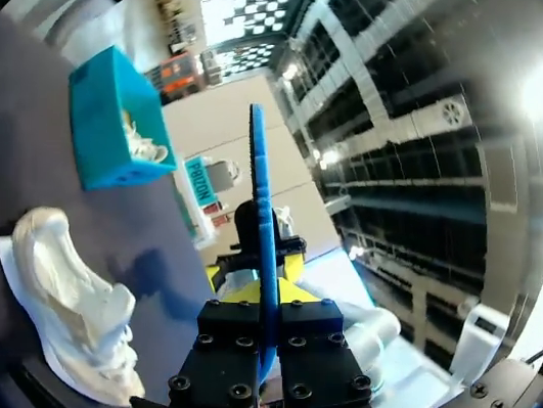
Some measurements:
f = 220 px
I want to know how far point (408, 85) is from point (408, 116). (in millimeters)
~780 mm

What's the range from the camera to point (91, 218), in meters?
Approximately 0.325 m.

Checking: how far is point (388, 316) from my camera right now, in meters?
It's 0.455 m away.

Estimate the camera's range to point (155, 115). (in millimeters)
Point (155, 115) sits about 647 mm away.

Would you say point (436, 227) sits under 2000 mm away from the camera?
no

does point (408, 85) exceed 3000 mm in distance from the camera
yes

